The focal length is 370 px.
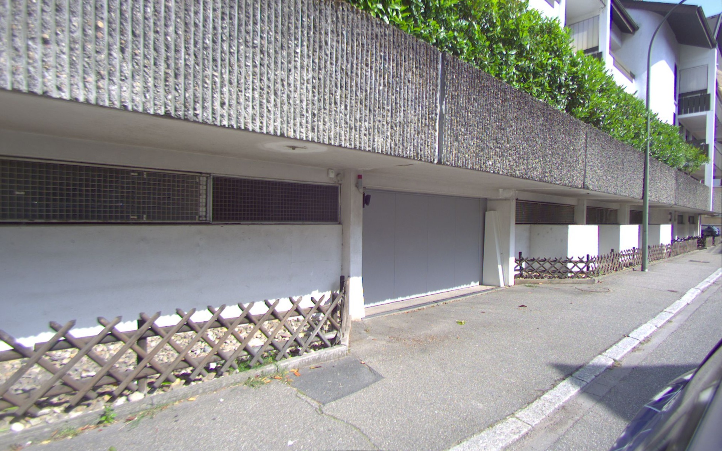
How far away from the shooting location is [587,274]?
9163mm

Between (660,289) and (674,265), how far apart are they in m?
5.76

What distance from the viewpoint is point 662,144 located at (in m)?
12.3

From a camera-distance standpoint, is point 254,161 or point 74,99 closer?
point 74,99

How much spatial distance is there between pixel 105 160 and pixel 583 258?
1061 cm

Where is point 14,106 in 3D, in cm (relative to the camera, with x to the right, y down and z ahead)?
(-227, -73, 248)

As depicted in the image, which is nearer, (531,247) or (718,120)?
(531,247)

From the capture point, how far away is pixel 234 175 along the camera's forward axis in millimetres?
4767

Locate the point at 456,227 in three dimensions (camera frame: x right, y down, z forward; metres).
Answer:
(2.26, 0.13, 8.43)

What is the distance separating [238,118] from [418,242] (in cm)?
532

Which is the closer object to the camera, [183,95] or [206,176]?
[183,95]

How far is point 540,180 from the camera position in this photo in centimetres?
696

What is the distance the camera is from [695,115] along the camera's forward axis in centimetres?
2276

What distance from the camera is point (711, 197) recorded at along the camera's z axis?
20040 millimetres

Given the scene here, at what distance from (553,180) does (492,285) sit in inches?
121

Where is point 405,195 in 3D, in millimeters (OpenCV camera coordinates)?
(968, -494, 7322)

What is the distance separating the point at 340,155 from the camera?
4.40m

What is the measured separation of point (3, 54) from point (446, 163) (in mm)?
4061

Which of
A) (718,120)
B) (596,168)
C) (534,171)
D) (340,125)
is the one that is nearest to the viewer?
(340,125)

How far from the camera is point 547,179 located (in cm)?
655

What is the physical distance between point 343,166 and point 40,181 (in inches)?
137

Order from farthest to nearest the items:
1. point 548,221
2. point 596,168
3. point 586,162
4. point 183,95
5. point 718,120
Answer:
point 718,120 > point 548,221 > point 596,168 > point 586,162 > point 183,95

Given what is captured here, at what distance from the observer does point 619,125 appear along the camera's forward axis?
30.0ft
